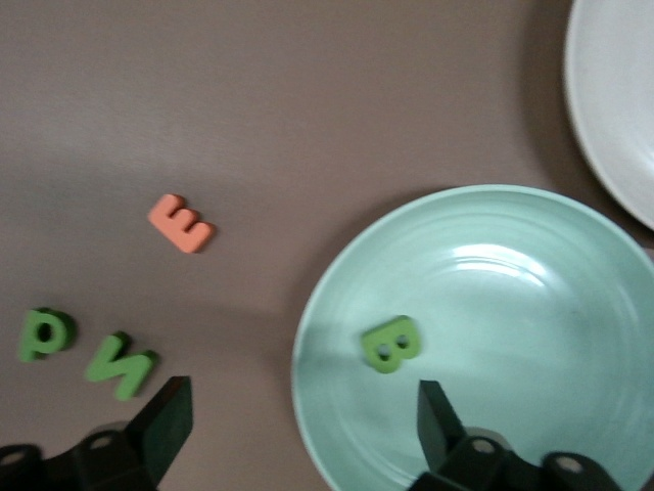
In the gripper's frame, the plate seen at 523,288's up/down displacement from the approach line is 3.6 cm up.
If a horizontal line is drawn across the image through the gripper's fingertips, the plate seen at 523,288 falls above it.
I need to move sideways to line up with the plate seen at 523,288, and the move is 11.7 cm right.
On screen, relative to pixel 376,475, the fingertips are higher.
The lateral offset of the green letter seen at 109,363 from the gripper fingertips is 11.8 cm left.
